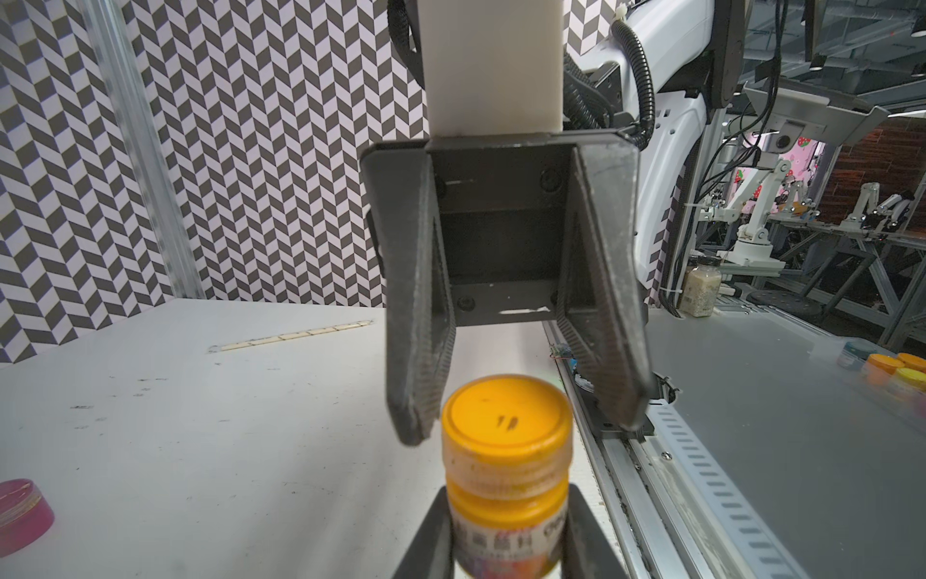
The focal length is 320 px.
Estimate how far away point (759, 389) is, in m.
0.44
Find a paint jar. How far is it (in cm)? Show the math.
Pixel: (506, 420)
Endpoints: (446, 476), (567, 476)
Apparent span = 567 − 446 = 121 px
Actual span ≈ 2.7 cm
Depth = focal length × actual span / apparent span = 320 × 2.7 / 121 = 7.1 cm
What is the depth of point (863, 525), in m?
0.27
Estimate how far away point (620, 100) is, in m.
0.25
